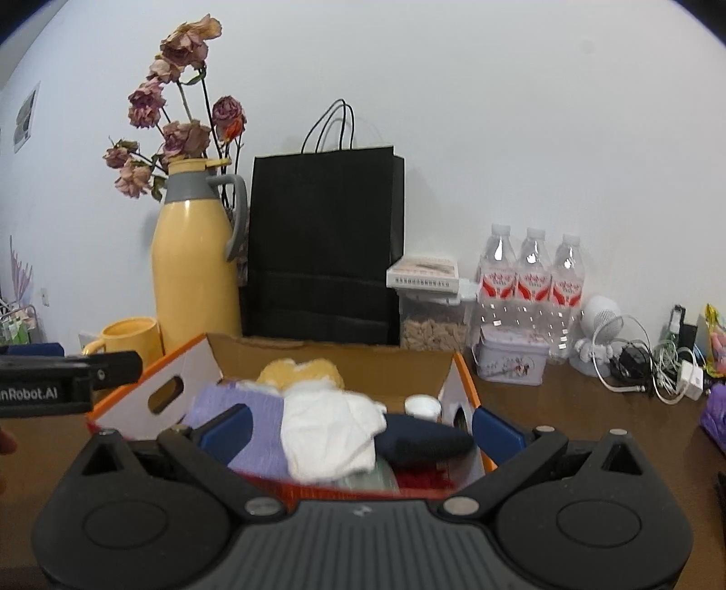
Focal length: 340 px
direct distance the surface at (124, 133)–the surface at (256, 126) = 49.7cm.
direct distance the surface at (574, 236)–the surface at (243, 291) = 57.2cm.
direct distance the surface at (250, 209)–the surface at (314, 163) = 13.7cm.
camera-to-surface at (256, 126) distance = 57.0cm.
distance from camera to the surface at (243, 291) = 57.0cm.
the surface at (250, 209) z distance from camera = 52.5cm.
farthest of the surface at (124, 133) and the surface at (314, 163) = The surface at (124, 133).
